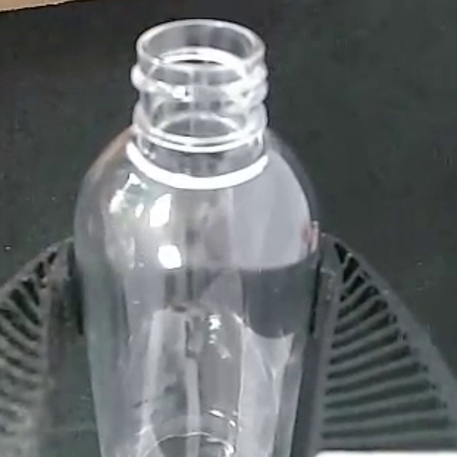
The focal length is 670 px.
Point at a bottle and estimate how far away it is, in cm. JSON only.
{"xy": [196, 237], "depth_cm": 11.0}
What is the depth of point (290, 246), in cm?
11.5
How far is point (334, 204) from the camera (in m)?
0.25
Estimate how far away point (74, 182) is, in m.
0.24
